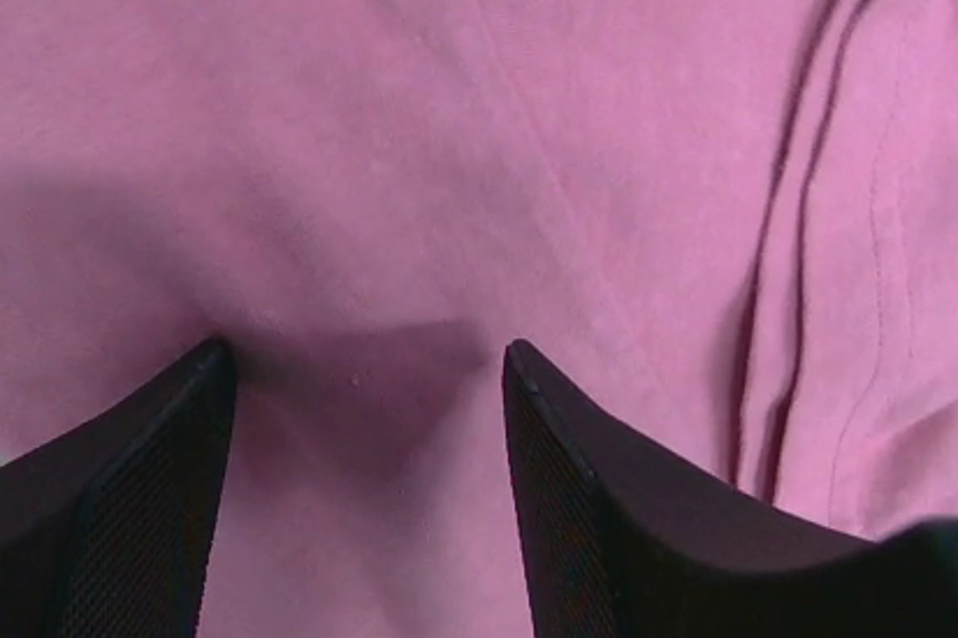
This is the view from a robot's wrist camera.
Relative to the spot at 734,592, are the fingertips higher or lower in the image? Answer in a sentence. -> In the image, the fingertips appear higher than the spot at 734,592.
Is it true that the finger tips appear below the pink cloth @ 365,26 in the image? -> Yes.
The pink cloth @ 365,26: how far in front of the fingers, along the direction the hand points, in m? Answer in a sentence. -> The forward distance from the fingertips along the approach axis to the pink cloth @ 365,26 is 0.036 m.
